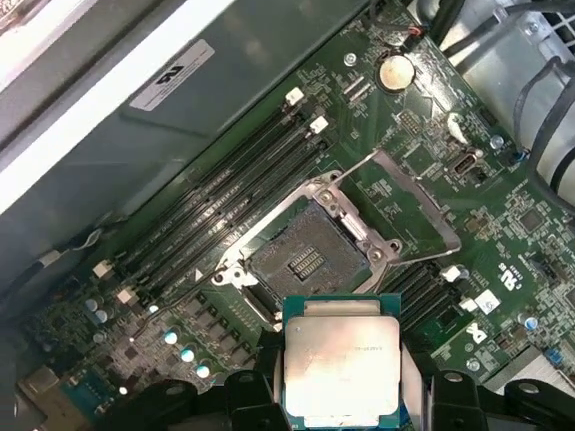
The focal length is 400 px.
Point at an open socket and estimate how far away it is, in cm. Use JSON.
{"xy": [305, 261], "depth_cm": 24.3}
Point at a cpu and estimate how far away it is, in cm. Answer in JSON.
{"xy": [340, 366], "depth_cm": 14.8}
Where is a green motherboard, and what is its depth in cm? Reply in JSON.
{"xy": [520, 221], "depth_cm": 24.5}
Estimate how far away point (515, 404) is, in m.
0.104
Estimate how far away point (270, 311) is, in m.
0.248
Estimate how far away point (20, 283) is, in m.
0.189
